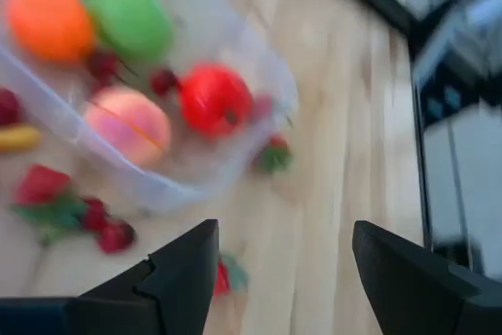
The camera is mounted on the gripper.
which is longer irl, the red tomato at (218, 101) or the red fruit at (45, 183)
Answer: The red tomato.
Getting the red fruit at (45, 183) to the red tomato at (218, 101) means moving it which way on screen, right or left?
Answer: Right.
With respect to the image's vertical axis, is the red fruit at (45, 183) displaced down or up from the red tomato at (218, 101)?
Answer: Down.
